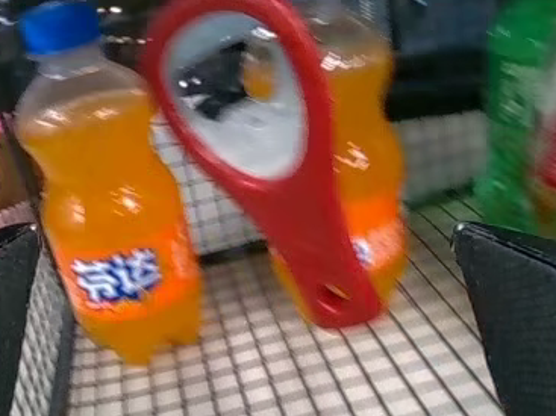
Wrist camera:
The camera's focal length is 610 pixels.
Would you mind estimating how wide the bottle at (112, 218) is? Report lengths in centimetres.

5.4 centimetres

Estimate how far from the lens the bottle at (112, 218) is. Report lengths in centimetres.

25.7 centimetres

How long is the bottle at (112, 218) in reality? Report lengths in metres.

0.163 metres

